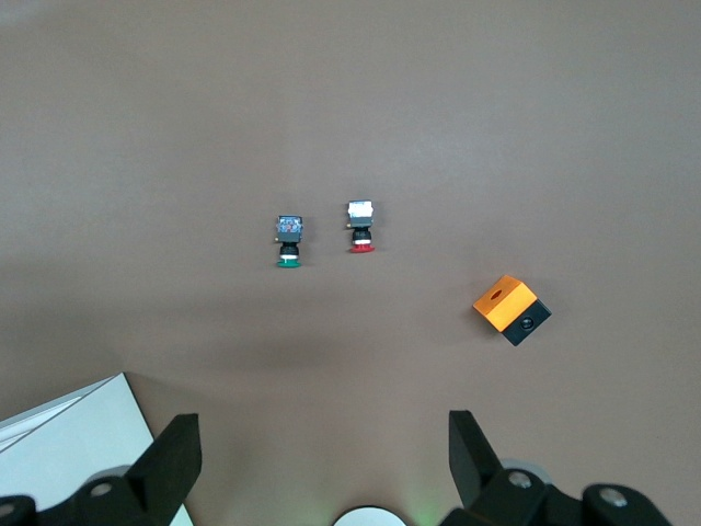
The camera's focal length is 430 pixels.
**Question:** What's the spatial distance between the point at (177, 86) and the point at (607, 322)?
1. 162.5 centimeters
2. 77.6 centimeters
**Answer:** 2.

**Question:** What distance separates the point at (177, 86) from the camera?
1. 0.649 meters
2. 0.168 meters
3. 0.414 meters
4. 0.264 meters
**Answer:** 1.

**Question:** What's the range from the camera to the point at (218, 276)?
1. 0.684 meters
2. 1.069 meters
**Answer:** 1.

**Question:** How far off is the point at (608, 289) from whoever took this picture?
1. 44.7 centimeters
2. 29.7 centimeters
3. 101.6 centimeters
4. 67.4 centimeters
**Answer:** 4.

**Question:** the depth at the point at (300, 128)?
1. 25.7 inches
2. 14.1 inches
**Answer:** 1.

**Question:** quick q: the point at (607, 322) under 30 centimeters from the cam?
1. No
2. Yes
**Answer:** 1.

